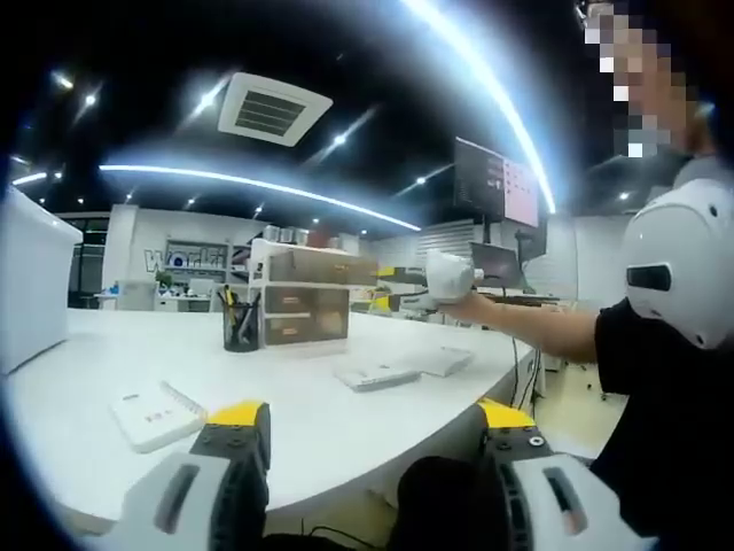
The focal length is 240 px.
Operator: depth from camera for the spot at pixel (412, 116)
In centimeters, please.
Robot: 216 centimetres
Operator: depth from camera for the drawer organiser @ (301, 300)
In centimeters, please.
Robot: 53 centimetres
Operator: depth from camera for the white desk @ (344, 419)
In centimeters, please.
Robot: 22 centimetres
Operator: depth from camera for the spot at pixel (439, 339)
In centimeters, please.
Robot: 69 centimetres
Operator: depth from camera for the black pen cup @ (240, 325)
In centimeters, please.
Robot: 45 centimetres
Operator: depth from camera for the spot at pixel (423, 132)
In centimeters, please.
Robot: 243 centimetres
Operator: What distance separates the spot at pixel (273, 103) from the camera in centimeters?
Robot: 151 centimetres
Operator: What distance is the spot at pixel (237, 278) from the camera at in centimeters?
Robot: 457 centimetres
